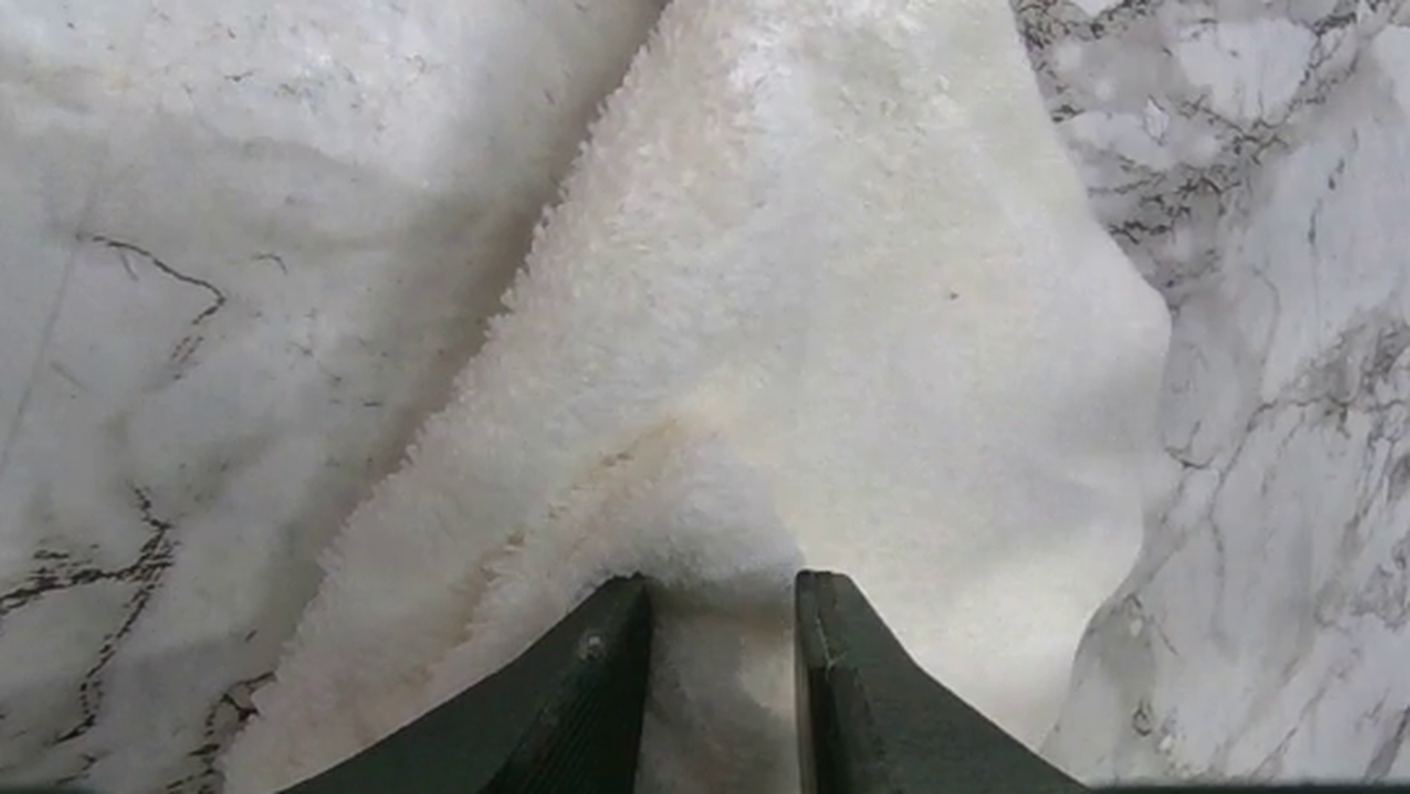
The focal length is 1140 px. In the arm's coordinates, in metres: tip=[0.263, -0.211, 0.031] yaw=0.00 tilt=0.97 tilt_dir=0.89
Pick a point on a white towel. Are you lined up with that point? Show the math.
White towel: at (819, 368)
Going straight down, the gripper lands at: (707, 592)
Error right in the image ~ 0.027 m
Error up in the image ~ 0.028 m
Image right, in the arm's axes = (cos(yaw), sin(yaw)) = (cos(0.00), sin(0.00)) = (1.000, 0.000)
Image up, in the arm's axes = (-sin(yaw), cos(yaw)) = (0.000, 1.000)
Move = error right * image right + error up * image up = 0.027 * (1.000, 0.000) + 0.028 * (0.000, 1.000) = (0.027, 0.028) m
New position = tip + move = (0.263, -0.211) + (0.027, 0.028) = (0.290, -0.183) m
Distance to move = sqrt(0.027**2 + 0.028**2) = 0.039 m
Lined up (within 0.02 m)? 0.039 >= 0.02, so no
